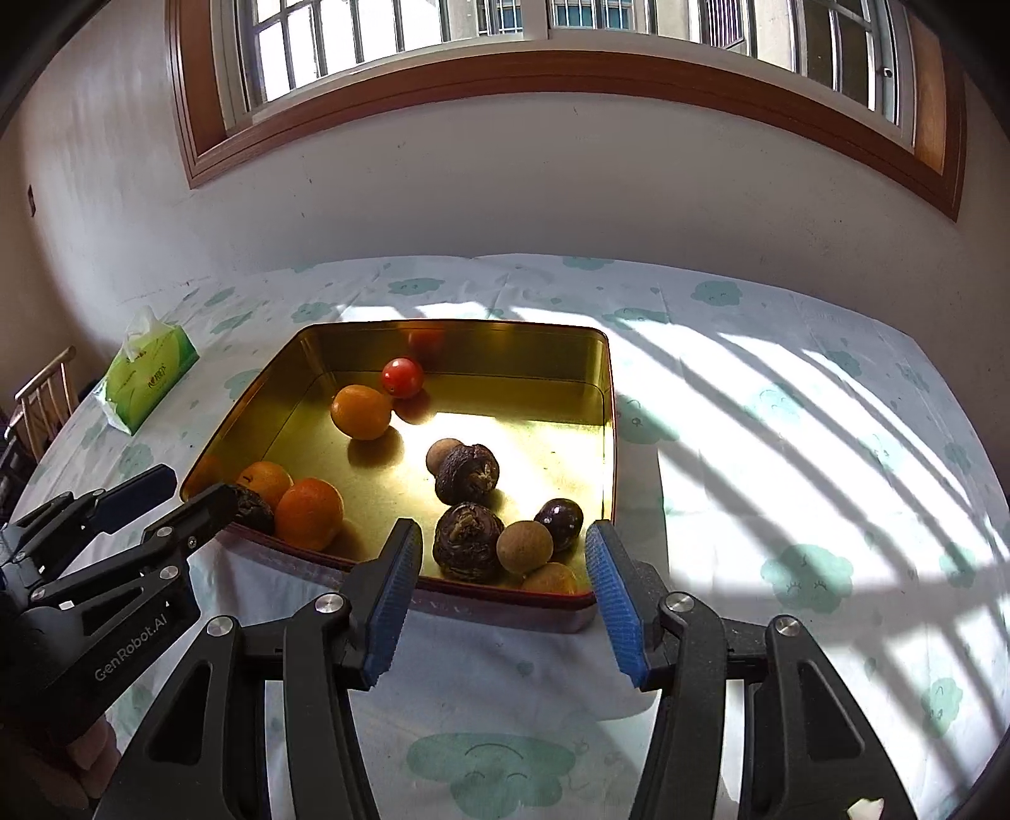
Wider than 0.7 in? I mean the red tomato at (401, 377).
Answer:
yep
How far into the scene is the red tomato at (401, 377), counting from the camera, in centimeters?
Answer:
26.2 cm
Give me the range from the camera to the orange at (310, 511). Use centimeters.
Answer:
17.6 cm
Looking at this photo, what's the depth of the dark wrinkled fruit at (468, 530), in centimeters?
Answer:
17.3 cm
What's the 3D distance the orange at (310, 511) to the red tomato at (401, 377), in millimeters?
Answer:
119 mm
